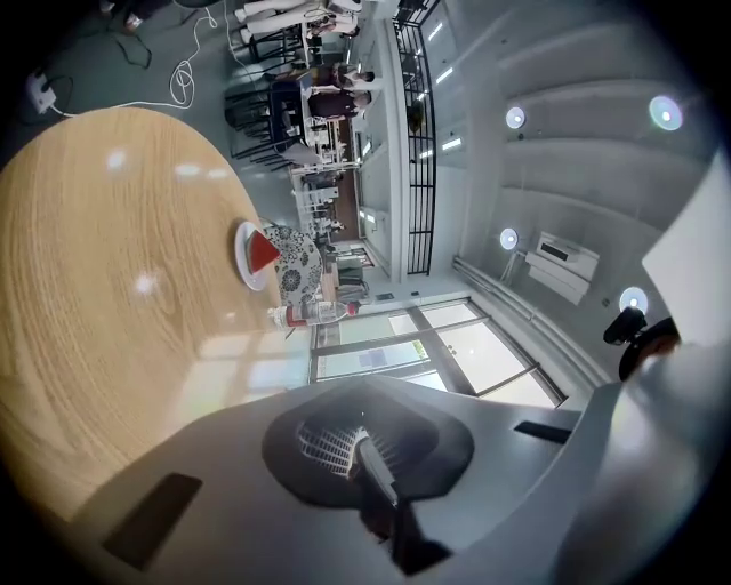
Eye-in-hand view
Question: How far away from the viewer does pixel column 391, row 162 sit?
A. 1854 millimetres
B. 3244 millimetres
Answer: B. 3244 millimetres

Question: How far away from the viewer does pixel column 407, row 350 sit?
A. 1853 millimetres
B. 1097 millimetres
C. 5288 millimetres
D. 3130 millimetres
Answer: D. 3130 millimetres

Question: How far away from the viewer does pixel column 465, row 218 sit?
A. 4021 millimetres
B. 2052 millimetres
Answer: A. 4021 millimetres

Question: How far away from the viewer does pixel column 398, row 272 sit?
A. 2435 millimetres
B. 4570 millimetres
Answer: B. 4570 millimetres

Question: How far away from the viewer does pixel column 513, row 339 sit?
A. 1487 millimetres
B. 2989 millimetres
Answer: B. 2989 millimetres

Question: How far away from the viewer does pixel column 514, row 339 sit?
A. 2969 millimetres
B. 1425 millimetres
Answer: A. 2969 millimetres

